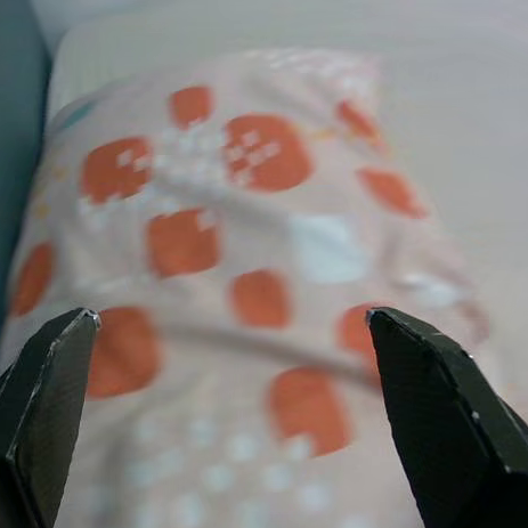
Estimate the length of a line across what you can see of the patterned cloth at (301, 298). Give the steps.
True size ≈ 32.5 cm
Opposite edges: (10, 298), (472, 298)
Size in the image = 472 - 10 = 462 px
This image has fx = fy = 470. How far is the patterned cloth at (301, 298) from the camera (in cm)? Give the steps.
Distance = focal length · true size / size in the image = 470 · 32.5 / 462 = 33.1 cm
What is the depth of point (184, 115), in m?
0.384
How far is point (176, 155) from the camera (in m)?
0.357
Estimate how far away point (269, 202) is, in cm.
32.1
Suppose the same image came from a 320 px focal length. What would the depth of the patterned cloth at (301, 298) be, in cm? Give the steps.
Distance = focal length · true size / size in the image = 320 · 32.5 / 462 = 22.5 cm
